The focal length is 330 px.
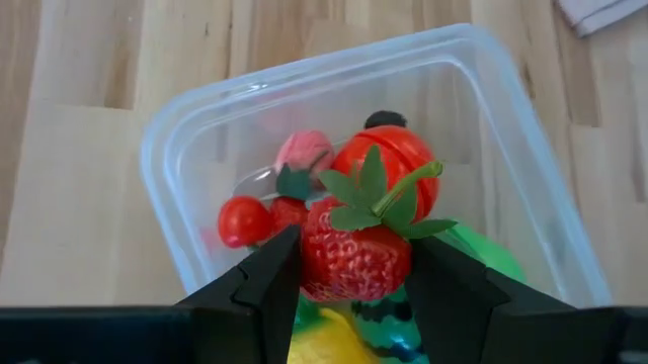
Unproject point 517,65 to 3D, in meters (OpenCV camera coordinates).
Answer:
(0.153, -0.096, 0.260)

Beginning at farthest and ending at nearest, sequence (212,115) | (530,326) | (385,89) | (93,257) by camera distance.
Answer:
1. (385,89)
2. (212,115)
3. (93,257)
4. (530,326)

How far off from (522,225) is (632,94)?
0.633 feet

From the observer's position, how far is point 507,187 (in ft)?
0.778

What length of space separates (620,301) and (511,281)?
11.01 inches

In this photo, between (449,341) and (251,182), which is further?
(251,182)

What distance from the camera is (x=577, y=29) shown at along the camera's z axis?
28.6 cm

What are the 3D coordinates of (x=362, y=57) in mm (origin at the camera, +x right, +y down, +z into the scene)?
(24, -84, 215)

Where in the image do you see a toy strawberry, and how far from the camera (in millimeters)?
(354,254), 87 millimeters

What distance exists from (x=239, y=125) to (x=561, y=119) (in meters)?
0.256

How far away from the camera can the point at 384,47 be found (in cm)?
22.1

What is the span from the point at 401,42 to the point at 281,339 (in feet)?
0.692

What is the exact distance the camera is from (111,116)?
0.163m

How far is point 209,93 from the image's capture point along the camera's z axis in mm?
180

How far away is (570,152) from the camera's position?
10.39 inches

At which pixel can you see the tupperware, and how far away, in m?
(173, 216), 0.165 m

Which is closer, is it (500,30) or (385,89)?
(385,89)

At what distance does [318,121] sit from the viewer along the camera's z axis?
0.198m

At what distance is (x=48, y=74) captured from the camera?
15.7 cm
